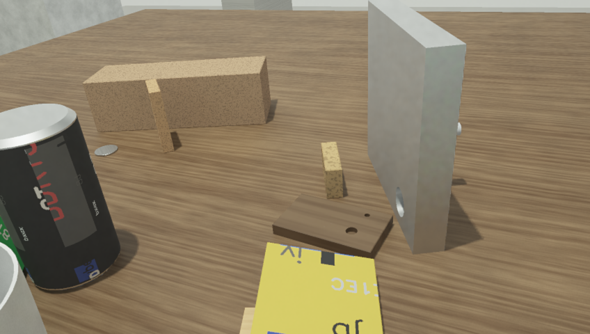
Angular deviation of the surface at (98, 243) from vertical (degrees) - 0 deg
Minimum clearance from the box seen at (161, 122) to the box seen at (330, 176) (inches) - 6.9 inches
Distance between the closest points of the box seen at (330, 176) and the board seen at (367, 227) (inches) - 0.5 inches
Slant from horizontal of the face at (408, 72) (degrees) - 90 deg
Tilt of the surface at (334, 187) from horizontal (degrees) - 90 deg
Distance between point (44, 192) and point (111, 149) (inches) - 9.6 inches
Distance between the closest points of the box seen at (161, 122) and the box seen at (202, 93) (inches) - 0.8 inches
